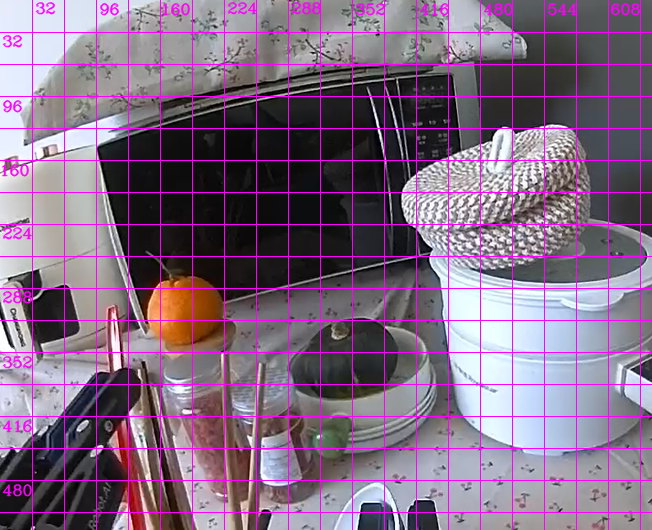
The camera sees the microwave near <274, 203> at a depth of 0.642 metres.
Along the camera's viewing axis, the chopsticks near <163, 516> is 0.280 metres out.
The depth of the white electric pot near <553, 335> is 0.383 metres.
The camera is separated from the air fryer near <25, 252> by 0.636 metres.
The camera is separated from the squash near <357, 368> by 0.501 metres.
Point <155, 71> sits 0.538 metres from the camera.
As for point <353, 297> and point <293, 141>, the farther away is point <353, 297>.
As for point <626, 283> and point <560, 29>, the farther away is point <560, 29>.
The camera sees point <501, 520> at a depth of 0.376 metres.
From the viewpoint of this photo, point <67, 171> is 0.643 metres away.
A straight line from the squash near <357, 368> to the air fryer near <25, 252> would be 0.499 metres long.
